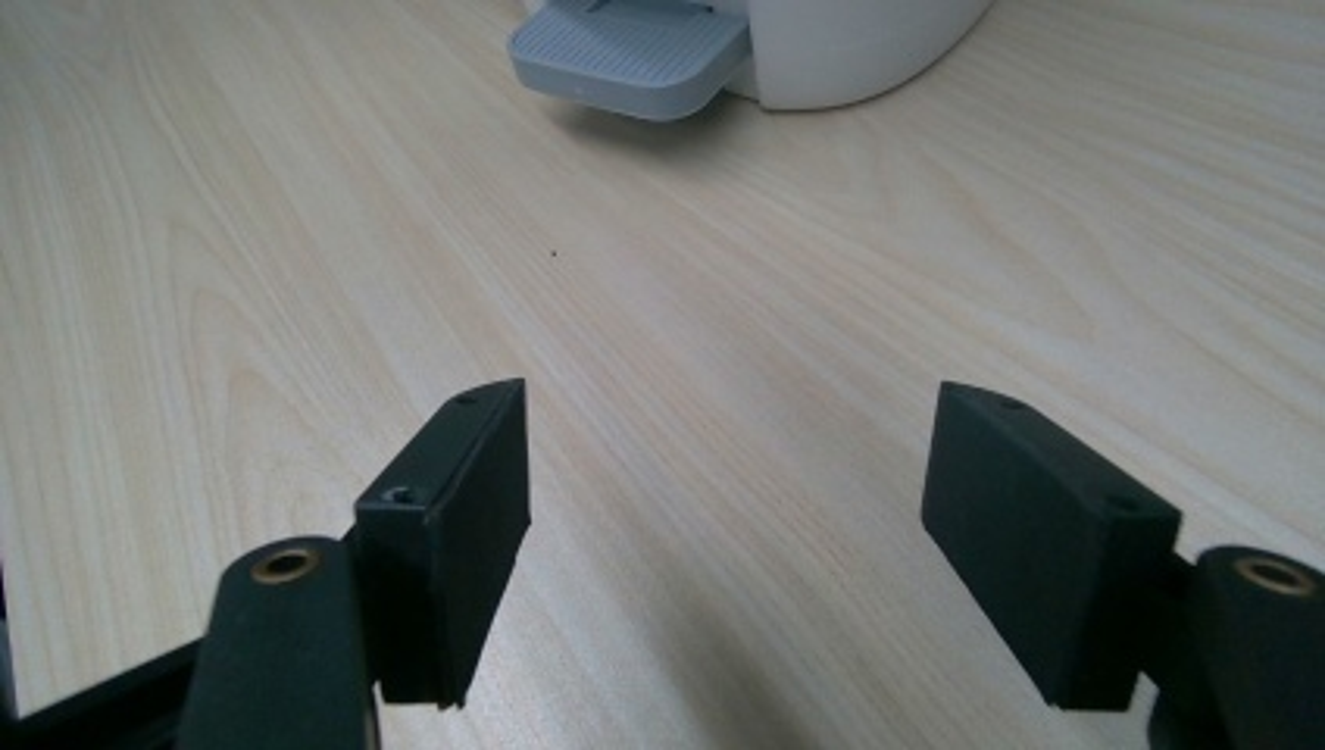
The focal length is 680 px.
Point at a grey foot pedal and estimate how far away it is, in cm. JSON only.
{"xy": [635, 57], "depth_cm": 18.5}
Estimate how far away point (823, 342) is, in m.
0.163
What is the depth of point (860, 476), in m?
0.143
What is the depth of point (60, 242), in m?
0.241
